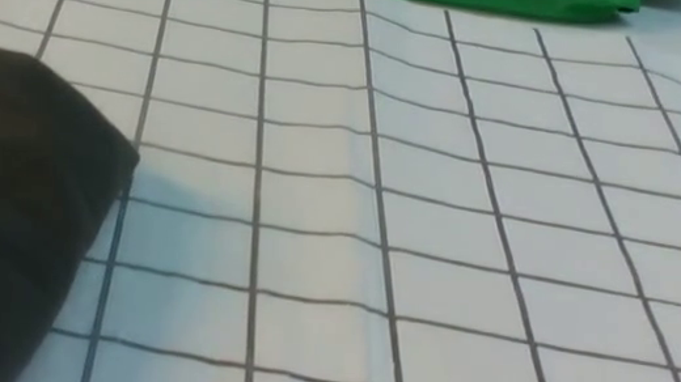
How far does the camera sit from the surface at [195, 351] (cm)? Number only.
36.6
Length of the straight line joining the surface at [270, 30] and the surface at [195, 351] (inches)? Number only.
10.1
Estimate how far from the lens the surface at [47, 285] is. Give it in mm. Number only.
323
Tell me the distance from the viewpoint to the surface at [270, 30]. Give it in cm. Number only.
58.7
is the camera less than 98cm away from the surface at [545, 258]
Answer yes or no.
yes
